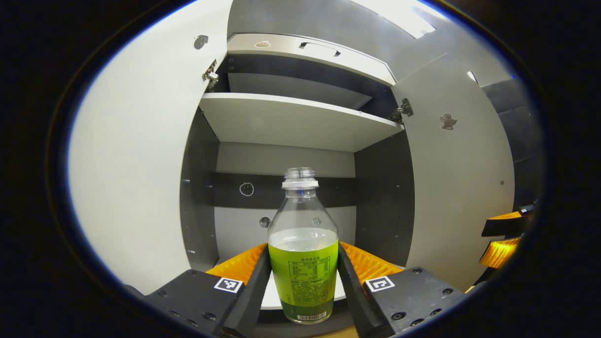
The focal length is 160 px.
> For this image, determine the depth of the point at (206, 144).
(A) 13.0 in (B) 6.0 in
(A) 13.0 in
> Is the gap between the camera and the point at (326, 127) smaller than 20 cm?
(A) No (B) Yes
(A) No
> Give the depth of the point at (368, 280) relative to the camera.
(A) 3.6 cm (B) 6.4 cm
(B) 6.4 cm
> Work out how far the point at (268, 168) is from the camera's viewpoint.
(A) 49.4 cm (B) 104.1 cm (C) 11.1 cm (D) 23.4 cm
(A) 49.4 cm
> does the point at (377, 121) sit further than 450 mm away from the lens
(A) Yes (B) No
(B) No
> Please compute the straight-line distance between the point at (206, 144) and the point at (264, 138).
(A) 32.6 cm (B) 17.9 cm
(B) 17.9 cm
